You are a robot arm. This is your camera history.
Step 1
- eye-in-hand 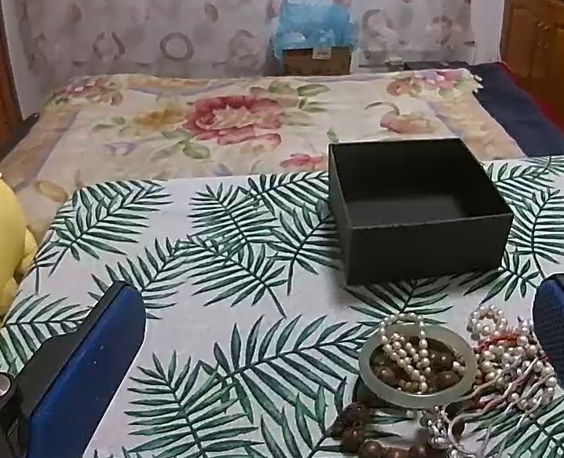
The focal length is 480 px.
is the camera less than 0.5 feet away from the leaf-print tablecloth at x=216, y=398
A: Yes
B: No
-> B
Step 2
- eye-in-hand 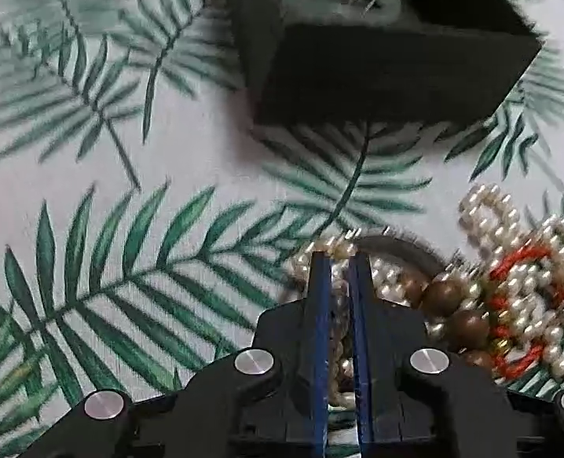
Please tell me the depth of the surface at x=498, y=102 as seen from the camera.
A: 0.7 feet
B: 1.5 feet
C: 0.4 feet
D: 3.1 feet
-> A
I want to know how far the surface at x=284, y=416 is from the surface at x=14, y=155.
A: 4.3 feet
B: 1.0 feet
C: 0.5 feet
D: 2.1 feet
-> C
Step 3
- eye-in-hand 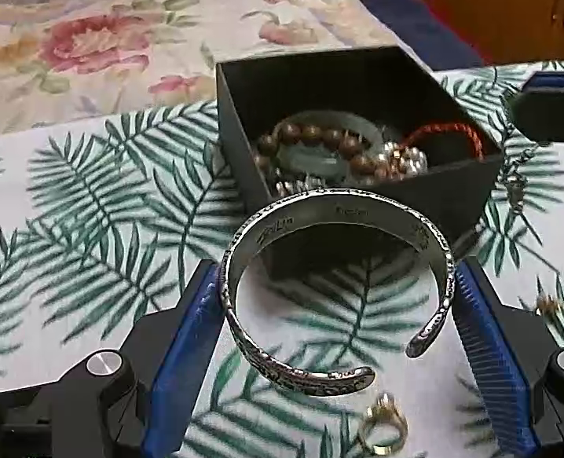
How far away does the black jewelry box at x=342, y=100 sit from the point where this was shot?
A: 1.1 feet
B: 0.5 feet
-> A
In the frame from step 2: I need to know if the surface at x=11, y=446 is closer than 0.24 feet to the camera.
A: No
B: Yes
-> A
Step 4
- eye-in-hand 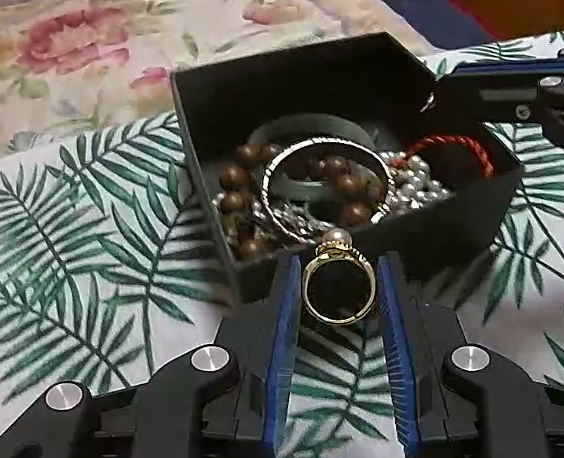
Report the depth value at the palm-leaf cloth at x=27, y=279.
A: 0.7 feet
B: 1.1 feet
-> A
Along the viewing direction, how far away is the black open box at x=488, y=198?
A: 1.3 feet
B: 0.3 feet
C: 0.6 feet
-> C
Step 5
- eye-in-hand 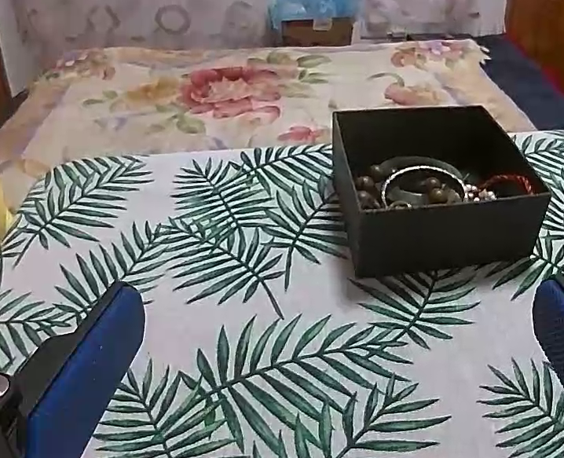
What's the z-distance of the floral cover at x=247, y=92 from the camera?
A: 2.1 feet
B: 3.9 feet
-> B
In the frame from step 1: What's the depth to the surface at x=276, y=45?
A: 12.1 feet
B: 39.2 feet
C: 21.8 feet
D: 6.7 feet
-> D
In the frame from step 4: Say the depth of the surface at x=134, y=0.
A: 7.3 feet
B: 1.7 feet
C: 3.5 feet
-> C
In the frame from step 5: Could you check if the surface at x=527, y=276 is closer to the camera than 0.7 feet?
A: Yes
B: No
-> B
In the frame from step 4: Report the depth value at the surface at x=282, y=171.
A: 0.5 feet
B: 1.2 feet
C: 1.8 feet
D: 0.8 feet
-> D
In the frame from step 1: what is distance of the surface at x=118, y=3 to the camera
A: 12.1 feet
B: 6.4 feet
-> B
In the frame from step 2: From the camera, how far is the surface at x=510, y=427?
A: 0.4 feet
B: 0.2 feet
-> B
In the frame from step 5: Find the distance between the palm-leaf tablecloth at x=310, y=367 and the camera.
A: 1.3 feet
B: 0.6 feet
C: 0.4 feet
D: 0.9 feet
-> D
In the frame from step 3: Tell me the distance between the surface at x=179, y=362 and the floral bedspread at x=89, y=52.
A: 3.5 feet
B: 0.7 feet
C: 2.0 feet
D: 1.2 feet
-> A
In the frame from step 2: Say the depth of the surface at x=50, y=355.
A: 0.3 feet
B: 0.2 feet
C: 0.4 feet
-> C
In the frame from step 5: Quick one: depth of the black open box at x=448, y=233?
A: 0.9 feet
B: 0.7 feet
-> A
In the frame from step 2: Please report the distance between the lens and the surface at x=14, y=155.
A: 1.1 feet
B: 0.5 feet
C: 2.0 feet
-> B
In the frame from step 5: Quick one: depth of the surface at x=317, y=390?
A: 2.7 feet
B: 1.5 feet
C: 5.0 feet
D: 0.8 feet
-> D
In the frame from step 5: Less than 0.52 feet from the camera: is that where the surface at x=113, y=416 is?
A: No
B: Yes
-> A
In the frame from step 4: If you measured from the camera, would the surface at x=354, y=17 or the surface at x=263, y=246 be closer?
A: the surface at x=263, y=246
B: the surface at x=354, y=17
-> A
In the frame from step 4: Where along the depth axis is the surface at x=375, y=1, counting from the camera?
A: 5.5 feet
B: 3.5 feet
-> B
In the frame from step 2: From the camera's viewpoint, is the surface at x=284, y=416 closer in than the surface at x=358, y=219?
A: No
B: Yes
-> B
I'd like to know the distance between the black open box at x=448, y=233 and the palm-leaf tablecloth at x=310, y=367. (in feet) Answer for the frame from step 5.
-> 0.4 feet
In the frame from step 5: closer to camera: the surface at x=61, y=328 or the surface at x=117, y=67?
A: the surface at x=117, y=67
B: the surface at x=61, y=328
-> B
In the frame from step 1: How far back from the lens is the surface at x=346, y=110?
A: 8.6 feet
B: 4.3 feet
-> B
